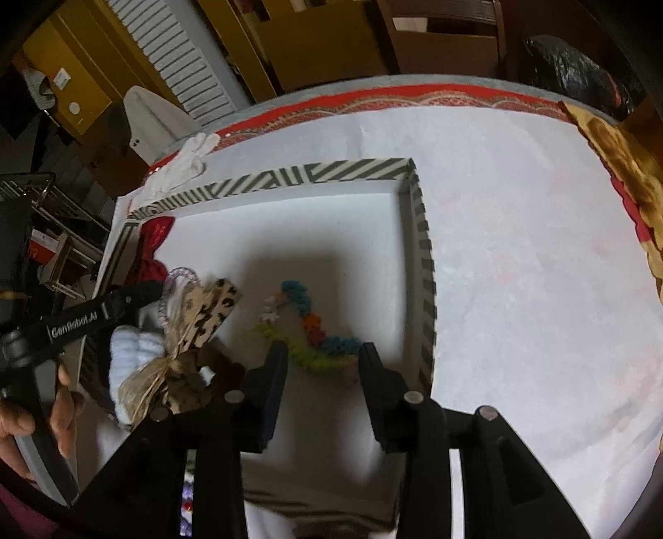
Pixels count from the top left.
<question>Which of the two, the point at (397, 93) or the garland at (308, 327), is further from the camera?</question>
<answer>It's the point at (397, 93).</answer>
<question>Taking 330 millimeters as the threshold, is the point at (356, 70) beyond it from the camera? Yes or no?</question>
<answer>Yes</answer>
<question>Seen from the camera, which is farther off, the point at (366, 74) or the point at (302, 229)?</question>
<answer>The point at (366, 74) is the farther one.</answer>
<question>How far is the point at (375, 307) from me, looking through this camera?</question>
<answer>Its depth is about 157 millimeters.</answer>
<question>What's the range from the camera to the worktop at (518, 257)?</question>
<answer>Roughly 142 millimeters.</answer>
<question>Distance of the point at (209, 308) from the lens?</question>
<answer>172 millimeters.</answer>
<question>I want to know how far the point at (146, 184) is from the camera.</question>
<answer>About 324 millimeters from the camera.</answer>
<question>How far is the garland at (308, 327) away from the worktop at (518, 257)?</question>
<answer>159 millimeters</answer>
